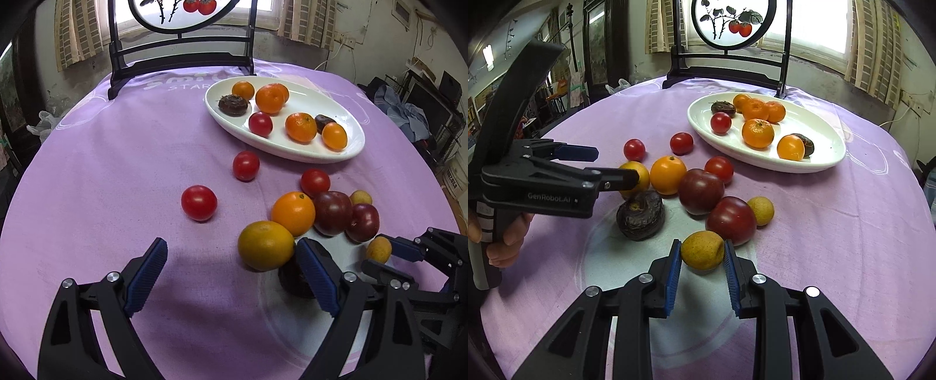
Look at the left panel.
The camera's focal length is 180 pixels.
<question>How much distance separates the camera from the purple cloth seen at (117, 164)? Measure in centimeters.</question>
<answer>18.7 centimeters</answer>
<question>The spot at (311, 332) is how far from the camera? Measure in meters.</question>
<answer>0.099 meters</answer>
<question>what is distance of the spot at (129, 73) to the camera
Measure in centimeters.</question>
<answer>33.5 centimeters</answer>
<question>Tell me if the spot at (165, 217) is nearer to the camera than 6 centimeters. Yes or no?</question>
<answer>no</answer>
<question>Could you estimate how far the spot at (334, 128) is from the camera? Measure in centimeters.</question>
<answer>20.0 centimeters</answer>
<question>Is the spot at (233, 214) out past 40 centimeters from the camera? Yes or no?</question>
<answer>no</answer>
